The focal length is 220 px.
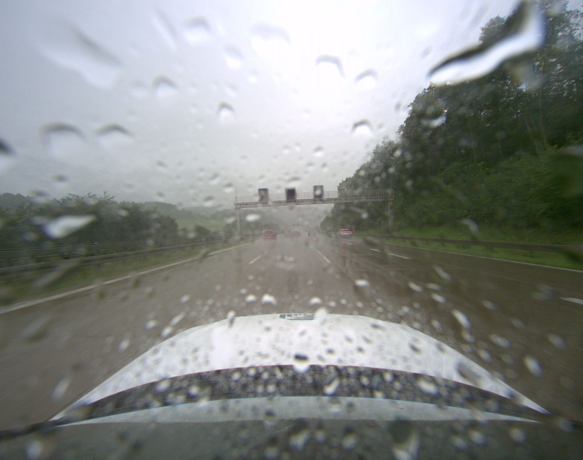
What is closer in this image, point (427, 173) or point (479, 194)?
point (479, 194)

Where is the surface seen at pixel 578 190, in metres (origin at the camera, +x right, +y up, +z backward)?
(13.70, 1.86, -10.48)

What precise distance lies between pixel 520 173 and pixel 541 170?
133cm

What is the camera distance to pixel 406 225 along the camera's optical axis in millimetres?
30424

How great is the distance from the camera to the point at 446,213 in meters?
21.6

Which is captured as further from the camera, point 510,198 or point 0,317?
point 510,198

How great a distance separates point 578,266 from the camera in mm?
7682

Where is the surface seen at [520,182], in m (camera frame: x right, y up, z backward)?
(13.78, 2.83, -13.26)

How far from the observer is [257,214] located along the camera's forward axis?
3393 centimetres

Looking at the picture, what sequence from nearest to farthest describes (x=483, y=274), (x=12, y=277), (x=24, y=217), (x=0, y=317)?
(x=0, y=317), (x=12, y=277), (x=483, y=274), (x=24, y=217)

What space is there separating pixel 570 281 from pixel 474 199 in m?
16.0

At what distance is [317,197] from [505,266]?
26.4 m

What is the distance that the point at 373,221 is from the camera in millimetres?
43174

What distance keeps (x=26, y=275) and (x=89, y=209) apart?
36306 mm

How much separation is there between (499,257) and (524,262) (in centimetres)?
154

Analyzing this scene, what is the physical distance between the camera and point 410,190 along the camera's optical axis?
33666mm

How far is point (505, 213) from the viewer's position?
1591cm

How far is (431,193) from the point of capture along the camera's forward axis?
96.6 feet

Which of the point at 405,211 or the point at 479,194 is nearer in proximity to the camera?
the point at 479,194

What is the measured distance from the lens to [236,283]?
6607 millimetres

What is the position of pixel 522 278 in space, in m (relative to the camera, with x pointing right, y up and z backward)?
(6.70, -1.38, -6.41)

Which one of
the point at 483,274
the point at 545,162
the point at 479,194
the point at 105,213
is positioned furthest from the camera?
the point at 105,213

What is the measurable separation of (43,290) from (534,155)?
2301 centimetres
